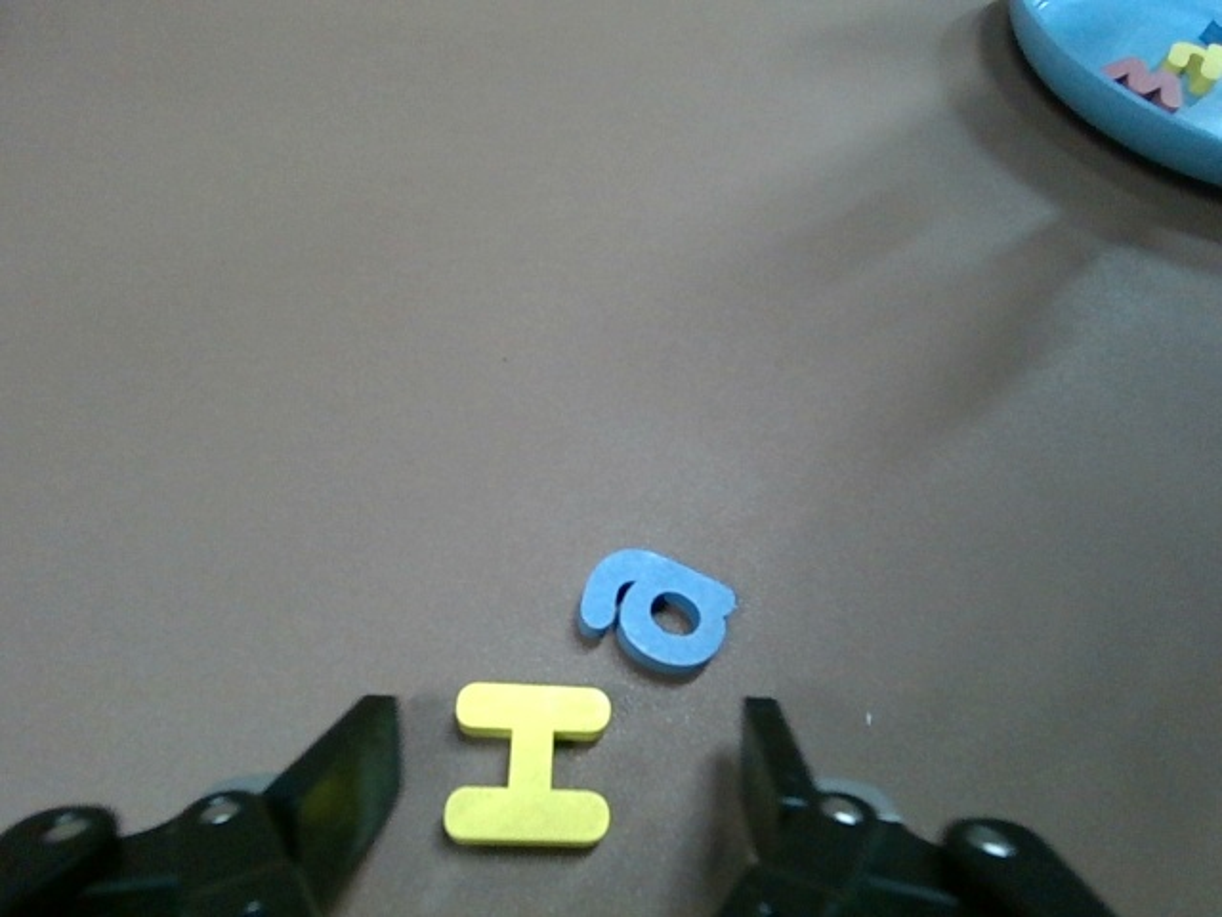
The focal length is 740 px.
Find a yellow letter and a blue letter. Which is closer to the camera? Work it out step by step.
Yellow letter: pixel (531, 767), depth ≈ 14.6 cm
Blue letter: pixel (653, 612), depth ≈ 17.3 cm
Depths: 14.6 < 17.3
Closer to the camera: yellow letter
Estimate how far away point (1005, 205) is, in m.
0.273
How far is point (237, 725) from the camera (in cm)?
15.0
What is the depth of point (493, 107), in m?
0.266
